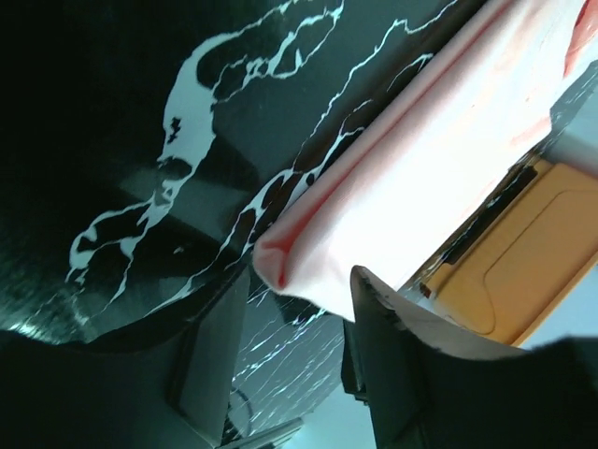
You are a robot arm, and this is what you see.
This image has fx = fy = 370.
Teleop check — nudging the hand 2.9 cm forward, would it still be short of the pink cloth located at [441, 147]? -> yes
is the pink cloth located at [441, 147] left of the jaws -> no
